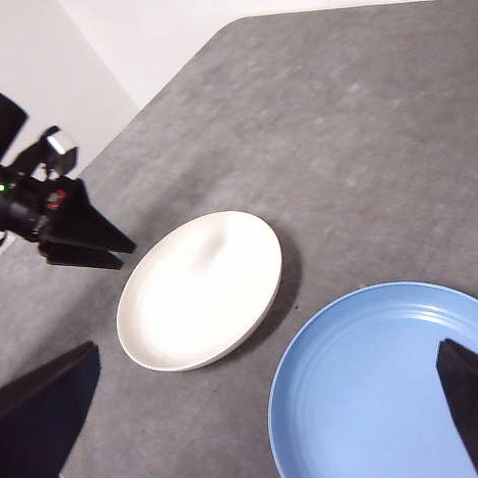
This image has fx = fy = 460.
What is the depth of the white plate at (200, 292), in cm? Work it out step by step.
True size ≈ 19.4 cm
Opposite edges: (133, 358), (267, 224)
Size in pixels = √((267 − 133)² + (358 − 224)²) = 190 px
Depth = focal length × true size ÷ size in pixels = 460 × 19.4 ÷ 190 = 47.0 cm
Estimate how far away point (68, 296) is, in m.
0.61
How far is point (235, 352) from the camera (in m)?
0.45
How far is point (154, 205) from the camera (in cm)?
66.0
